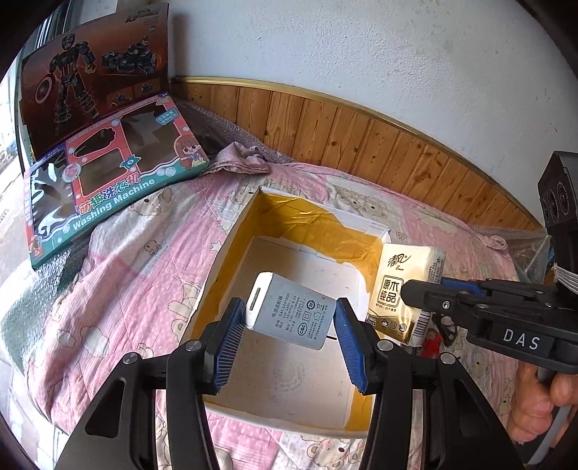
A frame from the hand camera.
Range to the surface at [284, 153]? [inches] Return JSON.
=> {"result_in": 24.8}
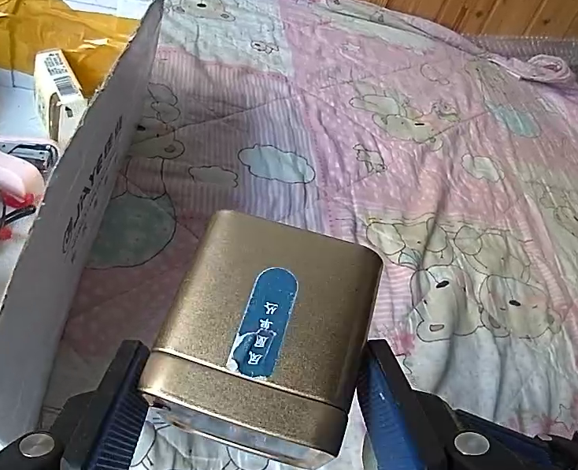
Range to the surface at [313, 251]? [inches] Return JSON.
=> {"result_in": 4.7}
